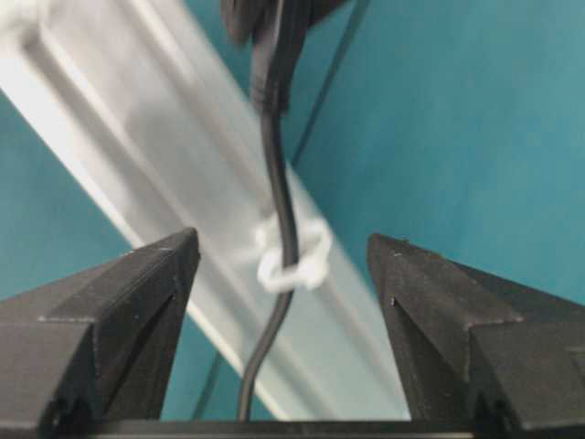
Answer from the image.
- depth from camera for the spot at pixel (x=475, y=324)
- 0.092 metres
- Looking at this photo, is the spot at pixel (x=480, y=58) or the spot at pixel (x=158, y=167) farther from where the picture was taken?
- The spot at pixel (x=480, y=58)
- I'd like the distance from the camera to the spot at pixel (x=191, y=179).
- 0.224 metres
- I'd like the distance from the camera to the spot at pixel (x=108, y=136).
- 0.210 metres
